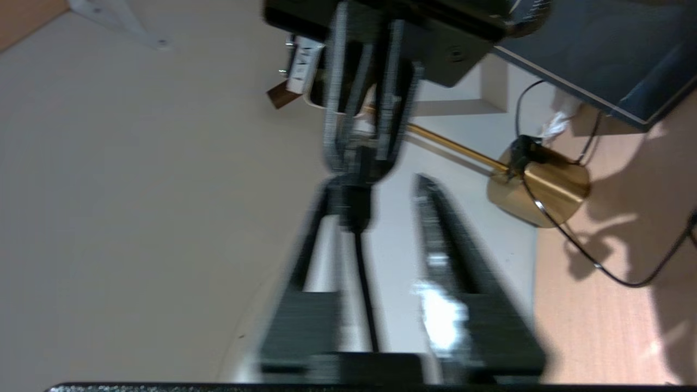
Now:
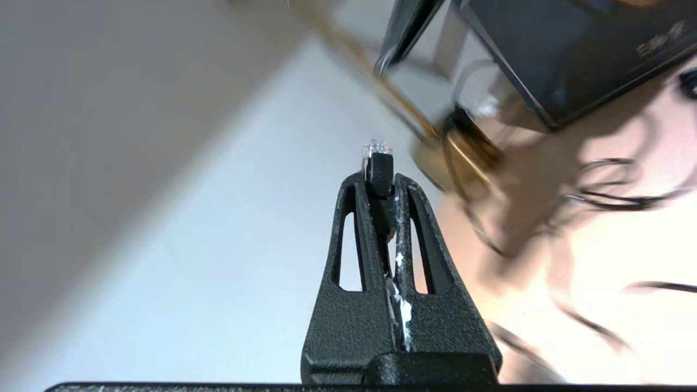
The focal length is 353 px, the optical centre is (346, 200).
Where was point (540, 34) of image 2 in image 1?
[590, 40]
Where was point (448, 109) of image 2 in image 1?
[514, 140]
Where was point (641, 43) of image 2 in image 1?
out of view
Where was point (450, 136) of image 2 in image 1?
[527, 170]
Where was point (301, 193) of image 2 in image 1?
[387, 271]
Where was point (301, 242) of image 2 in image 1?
[401, 323]
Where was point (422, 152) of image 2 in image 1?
[501, 192]
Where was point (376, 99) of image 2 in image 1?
[436, 155]
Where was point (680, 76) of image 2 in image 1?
out of view
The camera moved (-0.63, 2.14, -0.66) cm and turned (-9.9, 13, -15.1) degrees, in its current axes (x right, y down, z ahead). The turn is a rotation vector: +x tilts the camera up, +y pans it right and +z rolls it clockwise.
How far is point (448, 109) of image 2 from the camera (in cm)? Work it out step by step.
In image 1: (514, 140)
Lens distortion: small
With the camera's turn undone = (514, 140) rotated by (9.9, -13, 15.1) degrees = (445, 117)
Parallax in y = 117 − 109 = 8 px, too small to triangulate
Estimated depth ≈ 73.9 cm
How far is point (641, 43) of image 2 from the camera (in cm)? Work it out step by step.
In image 1: out of view, so can't triangulate
Estimated depth ≈ 45.8 cm
